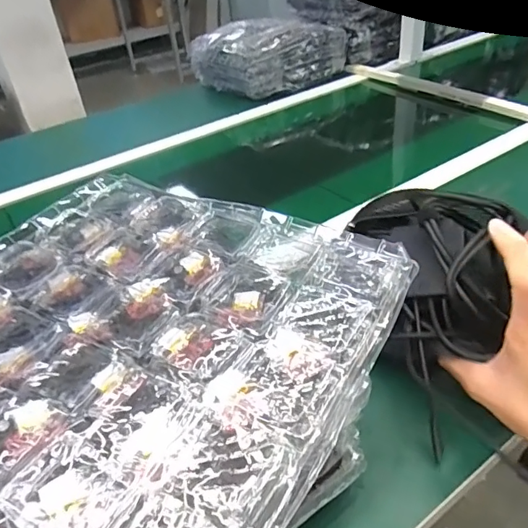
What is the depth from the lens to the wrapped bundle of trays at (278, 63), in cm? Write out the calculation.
Edge pixels: (189, 57), (346, 57)
True size parallel to the image plane ≈ 38.0 cm
Size in the image = 346 - 189 = 157 px
Focal length ≈ 490 px
Distance = focal length * true size / size in the image = 490 * 38.0 / 157 = 118.6 cm
